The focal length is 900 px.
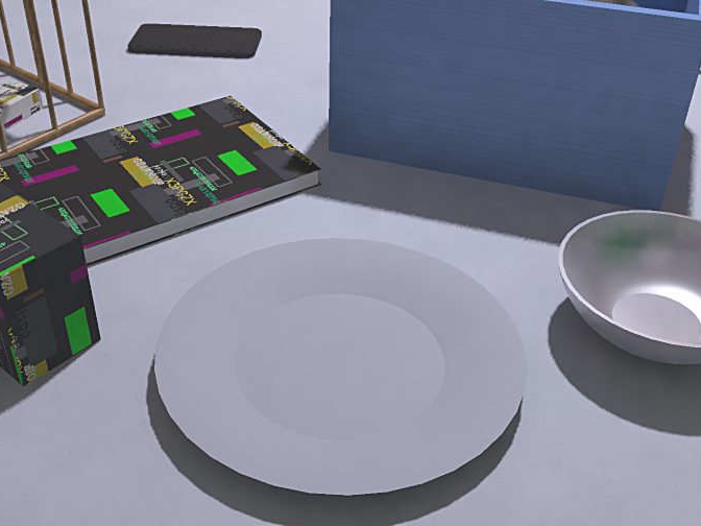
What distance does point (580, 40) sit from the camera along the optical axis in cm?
70.9

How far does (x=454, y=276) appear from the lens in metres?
0.670

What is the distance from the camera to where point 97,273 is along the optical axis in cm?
68.8

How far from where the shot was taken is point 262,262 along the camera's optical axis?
2.230 feet

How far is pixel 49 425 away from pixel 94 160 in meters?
0.301

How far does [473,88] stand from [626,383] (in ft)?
0.942

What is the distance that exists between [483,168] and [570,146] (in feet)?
0.258

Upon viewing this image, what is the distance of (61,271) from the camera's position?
0.572m

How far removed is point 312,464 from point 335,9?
1.331ft

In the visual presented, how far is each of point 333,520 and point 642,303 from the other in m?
0.299

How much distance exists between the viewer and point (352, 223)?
75.0 cm

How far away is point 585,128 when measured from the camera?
2.464 feet

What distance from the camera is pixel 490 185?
0.803 meters

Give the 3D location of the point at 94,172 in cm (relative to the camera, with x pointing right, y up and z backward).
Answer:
(-22.3, 7.9, -77.3)

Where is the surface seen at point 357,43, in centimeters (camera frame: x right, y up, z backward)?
(0.6, 18.9, -77.1)

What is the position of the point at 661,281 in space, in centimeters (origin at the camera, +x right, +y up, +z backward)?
(23.6, -1.4, -68.6)

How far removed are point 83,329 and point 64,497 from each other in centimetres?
13.0

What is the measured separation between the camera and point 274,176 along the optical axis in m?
0.775
